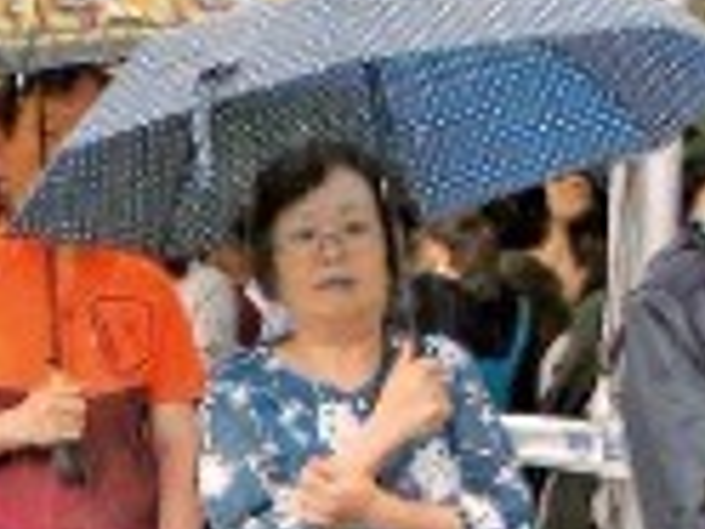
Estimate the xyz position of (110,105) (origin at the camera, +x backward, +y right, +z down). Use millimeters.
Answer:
(-5865, -365, -241)

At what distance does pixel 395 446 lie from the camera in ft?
17.2

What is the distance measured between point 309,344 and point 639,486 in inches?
55.8

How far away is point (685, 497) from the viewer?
4.05m

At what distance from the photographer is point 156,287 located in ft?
22.7

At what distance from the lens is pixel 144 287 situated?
6919mm

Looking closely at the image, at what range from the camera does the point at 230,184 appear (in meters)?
6.29

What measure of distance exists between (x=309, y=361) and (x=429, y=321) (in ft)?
12.8

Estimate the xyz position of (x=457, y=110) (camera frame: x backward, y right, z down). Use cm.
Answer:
(-640, 17, -25)

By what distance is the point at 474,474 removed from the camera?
18.0 feet

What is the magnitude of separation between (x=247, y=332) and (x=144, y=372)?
2.32 meters

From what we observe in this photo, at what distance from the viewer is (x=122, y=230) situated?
620cm

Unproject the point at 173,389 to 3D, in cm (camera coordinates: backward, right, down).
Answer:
(-685, -32, 22)

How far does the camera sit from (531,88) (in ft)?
21.1

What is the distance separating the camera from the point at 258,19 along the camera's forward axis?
5.89m

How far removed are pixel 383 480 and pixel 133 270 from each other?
1.63 metres
